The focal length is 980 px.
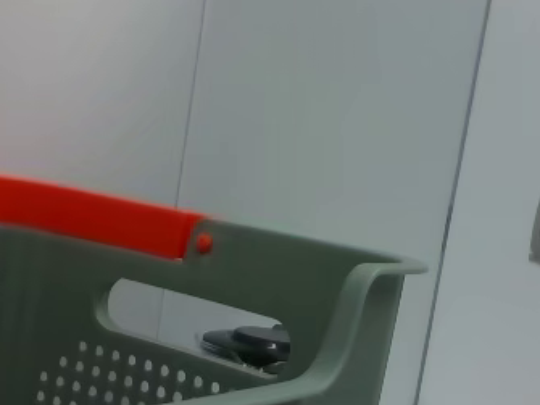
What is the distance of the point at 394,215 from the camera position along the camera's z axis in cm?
85.7

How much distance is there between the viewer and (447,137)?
0.910 m

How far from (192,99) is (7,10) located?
14.9cm

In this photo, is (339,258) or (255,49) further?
(255,49)

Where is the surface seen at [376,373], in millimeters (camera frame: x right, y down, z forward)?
(38, 62, 351)

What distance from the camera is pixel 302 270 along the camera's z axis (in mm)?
410

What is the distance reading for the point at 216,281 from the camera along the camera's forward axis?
439 millimetres

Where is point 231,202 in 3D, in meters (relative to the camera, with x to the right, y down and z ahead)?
(-0.026, 0.000, 0.671)

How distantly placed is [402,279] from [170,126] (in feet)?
0.952

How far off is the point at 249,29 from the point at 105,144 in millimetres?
142

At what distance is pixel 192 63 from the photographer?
618 millimetres

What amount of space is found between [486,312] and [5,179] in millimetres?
559

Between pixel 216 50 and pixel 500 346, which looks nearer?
pixel 216 50

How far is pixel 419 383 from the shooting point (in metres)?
0.956

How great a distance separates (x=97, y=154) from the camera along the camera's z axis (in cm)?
56.6

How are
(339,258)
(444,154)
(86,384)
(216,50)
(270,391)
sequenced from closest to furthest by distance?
1. (270,391)
2. (339,258)
3. (86,384)
4. (216,50)
5. (444,154)

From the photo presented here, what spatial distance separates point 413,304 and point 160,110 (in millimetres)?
405

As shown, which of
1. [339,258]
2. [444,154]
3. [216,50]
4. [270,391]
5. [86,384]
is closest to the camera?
[270,391]

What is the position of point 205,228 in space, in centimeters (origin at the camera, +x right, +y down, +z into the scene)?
(-2.9, 1.2, 44.8)

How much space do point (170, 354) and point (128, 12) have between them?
0.216 metres

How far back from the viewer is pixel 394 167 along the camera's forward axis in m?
0.841

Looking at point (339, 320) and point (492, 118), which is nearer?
point (339, 320)

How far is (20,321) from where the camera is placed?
1.602 ft
